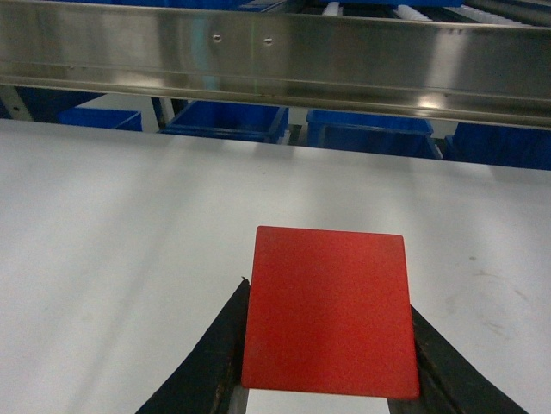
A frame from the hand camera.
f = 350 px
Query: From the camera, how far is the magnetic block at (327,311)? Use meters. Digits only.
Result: 0.074
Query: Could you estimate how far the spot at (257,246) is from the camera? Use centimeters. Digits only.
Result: 8.1
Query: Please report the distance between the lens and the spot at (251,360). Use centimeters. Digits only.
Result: 7.0
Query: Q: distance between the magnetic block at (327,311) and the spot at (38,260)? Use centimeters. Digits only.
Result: 38.9
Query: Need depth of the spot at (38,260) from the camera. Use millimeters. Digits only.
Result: 357
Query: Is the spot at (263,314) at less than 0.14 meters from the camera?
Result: yes
